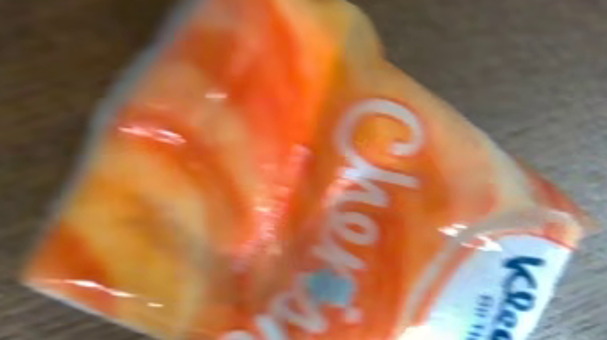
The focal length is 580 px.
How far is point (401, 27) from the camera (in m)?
0.101
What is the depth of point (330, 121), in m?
0.077
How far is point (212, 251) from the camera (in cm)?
7.6
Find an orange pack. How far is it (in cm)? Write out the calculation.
Pixel: (301, 228)
Edges: (107, 101), (534, 322)
Apparent size = √((534 − 107)² + (322 − 101)²) = 481 px
Actual size ≈ 7.0 cm
Distance = focal length × actual size ÷ apparent size = 580 × 7.0 ÷ 481 = 8.4 cm
